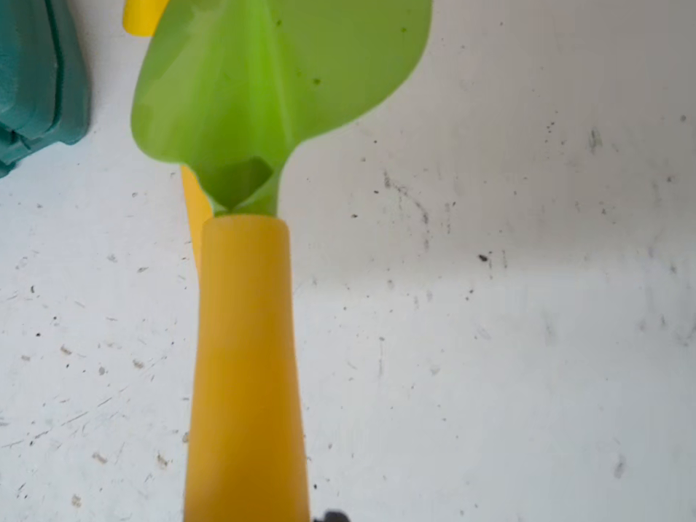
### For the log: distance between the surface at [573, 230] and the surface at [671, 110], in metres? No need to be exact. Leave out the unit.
0.05

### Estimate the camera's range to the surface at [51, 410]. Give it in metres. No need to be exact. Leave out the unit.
0.22

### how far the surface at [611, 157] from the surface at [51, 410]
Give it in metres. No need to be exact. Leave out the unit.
0.27

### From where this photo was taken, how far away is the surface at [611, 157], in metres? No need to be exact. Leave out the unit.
0.21

